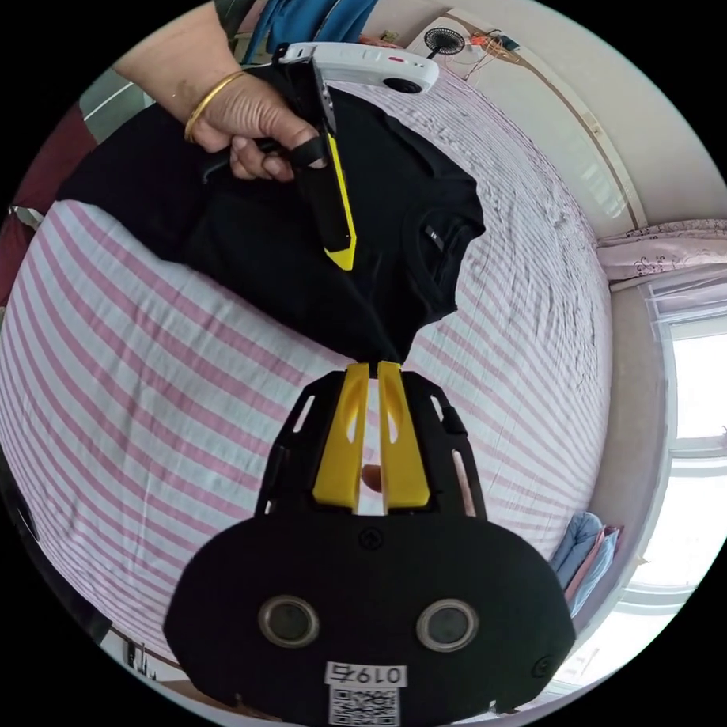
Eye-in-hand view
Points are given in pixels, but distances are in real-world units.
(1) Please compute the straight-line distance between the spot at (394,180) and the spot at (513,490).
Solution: Approx. 23.2 inches.
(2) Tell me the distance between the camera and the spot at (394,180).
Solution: Approx. 10.7 inches.
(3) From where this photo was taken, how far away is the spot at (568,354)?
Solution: Approx. 17.6 inches.
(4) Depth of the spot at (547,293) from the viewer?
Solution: Approx. 16.9 inches.
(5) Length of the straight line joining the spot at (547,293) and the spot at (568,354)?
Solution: Approx. 7.1 inches.
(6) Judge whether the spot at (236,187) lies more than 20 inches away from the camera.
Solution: Nope.
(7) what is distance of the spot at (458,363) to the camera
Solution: Approx. 11.4 inches.
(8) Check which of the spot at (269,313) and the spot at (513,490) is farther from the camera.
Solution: The spot at (513,490).
